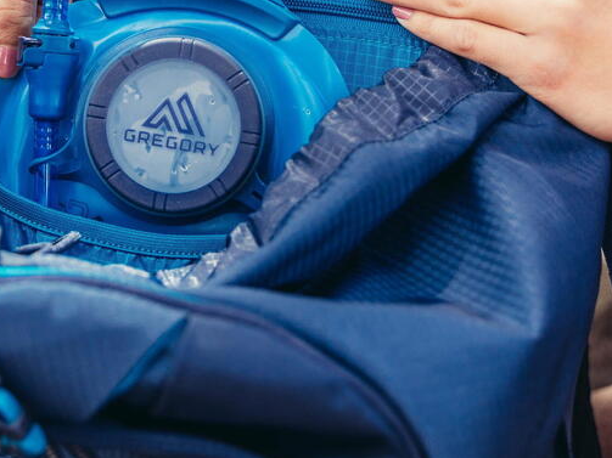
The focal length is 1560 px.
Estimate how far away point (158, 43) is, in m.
0.796
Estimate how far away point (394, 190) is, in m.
0.712
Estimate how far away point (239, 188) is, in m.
0.784
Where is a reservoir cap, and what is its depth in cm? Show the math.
Position in the image: (174, 125)
Edges: (107, 66), (241, 185)
Size in the image = sqrt((241 - 107)^2 + (185 - 66)^2) = 179 px
True size ≈ 9.1 cm
Distance = focal length * true size / size in the image = 1560 * 9.1 / 179 = 79.3 cm
